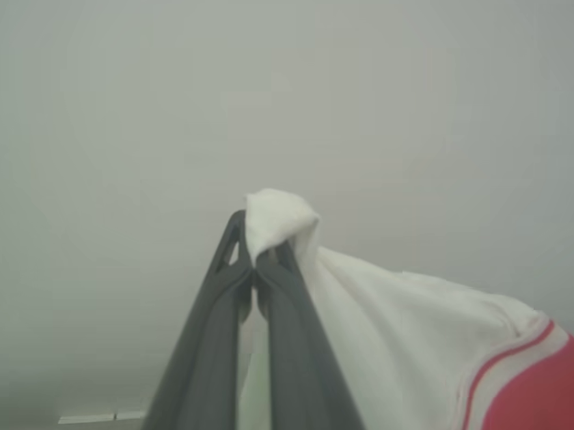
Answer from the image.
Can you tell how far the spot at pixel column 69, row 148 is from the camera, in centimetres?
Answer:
Approximately 38.2 centimetres.
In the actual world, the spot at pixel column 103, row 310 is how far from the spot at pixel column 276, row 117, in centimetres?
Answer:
Approximately 37.0 centimetres.
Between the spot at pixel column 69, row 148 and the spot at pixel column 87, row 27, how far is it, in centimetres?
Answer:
Approximately 14.0 centimetres.
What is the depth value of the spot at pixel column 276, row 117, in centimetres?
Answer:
Approximately 39.2 centimetres.
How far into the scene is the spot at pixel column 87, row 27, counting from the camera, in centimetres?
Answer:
Approximately 32.9 centimetres.
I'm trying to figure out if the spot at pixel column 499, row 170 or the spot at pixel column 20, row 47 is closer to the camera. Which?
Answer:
The spot at pixel column 20, row 47.
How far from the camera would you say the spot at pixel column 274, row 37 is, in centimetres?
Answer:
Approximately 35.5 centimetres.
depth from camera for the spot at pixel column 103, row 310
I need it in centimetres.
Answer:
Approximately 47.6 centimetres.
